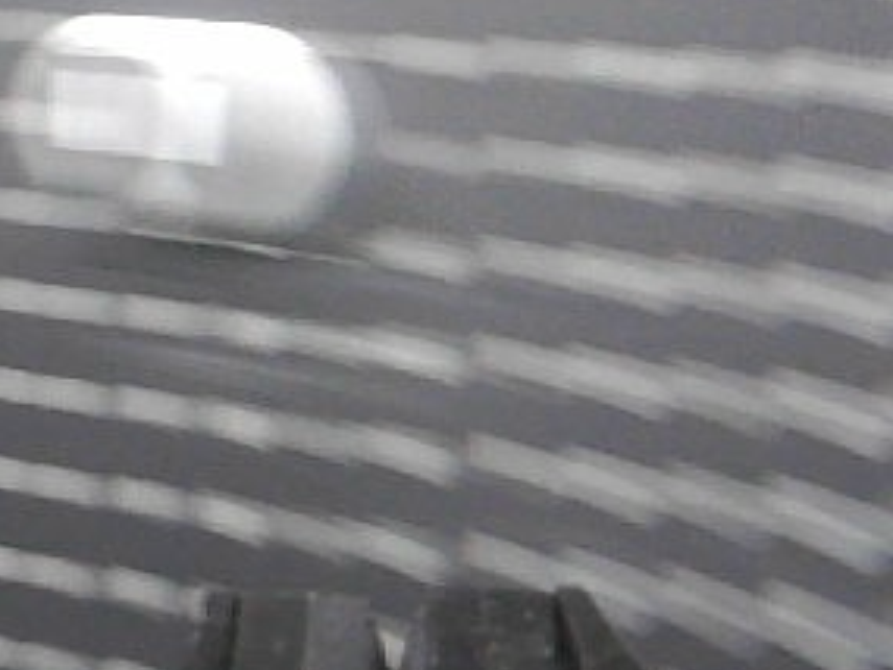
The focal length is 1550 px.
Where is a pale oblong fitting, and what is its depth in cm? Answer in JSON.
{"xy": [183, 120], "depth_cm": 23.1}
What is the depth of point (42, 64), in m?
0.280
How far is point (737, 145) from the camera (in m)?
0.239
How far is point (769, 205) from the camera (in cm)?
23.7
